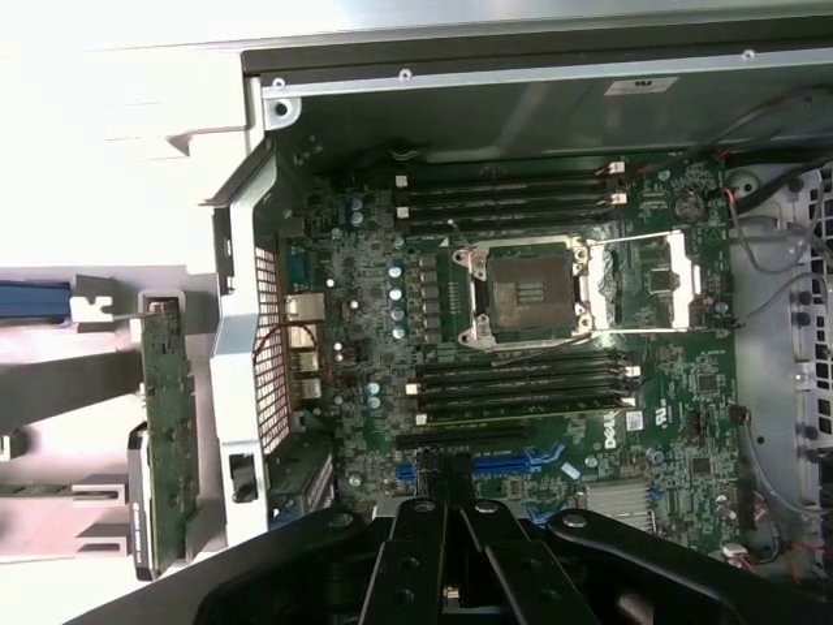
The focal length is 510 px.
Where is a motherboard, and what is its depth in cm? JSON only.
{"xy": [525, 315], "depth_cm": 35.0}
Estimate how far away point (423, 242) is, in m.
0.350
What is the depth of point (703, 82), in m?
0.235
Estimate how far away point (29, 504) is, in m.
0.364
